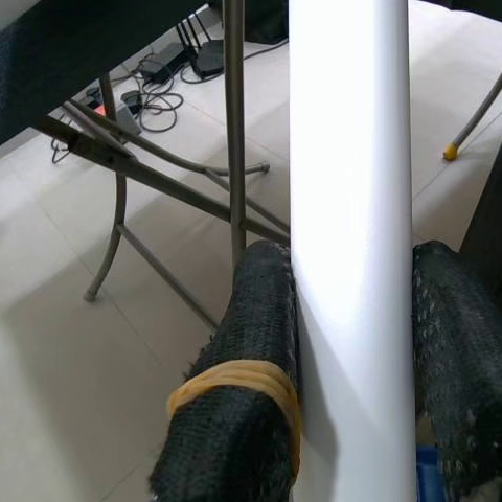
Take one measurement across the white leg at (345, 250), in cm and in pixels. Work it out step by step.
Real span: about 2.5 cm
Opposite edges: (292, 251), (411, 250)
Apparent span = sqrt((411 - 292)^2 + (251 - 250)^2) = 119 px
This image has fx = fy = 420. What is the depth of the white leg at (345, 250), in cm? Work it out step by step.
Depth = focal length * real span / apparent span = 420 * 2.5 / 119 = 8.8 cm
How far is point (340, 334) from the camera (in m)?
0.078
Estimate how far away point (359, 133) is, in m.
0.088
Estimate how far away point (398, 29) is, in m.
0.096
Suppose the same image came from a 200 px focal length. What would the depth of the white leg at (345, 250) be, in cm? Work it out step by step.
Depth = focal length * real span / apparent span = 200 * 2.5 / 119 = 4.2 cm
